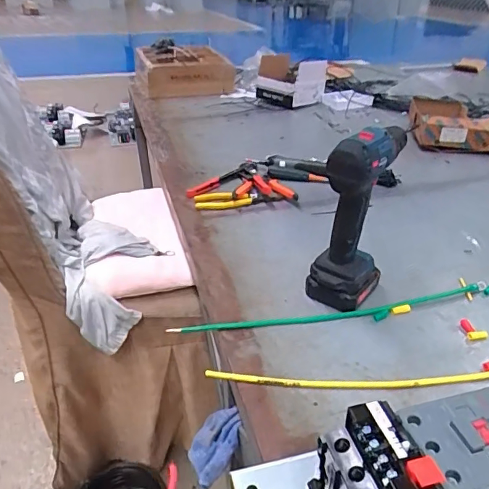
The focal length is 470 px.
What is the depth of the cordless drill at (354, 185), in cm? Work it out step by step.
Endpoints: (371, 127), (336, 309)
Real size: about 23.8 cm
Apparent size = sqrt((371 - 336)^2 + (309 - 127)^2) = 185 px
Distance = focal length * real size / apparent size = 470 * 23.8 / 185 = 60.5 cm
